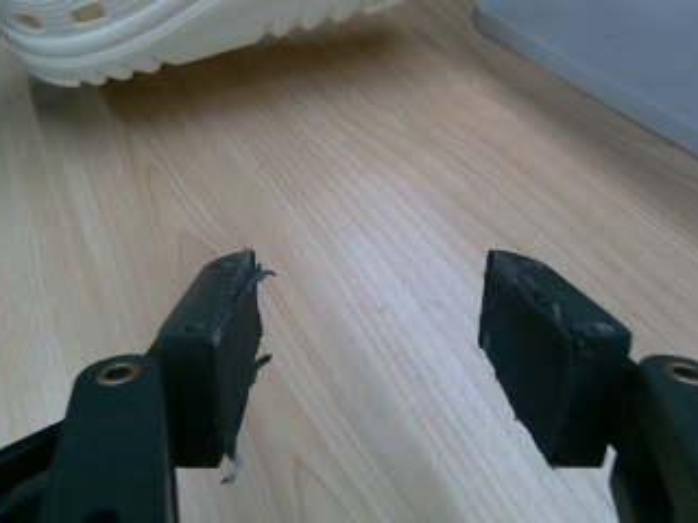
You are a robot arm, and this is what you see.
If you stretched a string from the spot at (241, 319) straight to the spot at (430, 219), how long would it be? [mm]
about 155 mm
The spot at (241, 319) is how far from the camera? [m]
about 0.08 m
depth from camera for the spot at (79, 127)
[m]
about 0.30 m
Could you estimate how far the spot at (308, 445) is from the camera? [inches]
about 7 in
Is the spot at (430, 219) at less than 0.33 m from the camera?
yep
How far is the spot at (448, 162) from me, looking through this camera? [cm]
about 24 cm
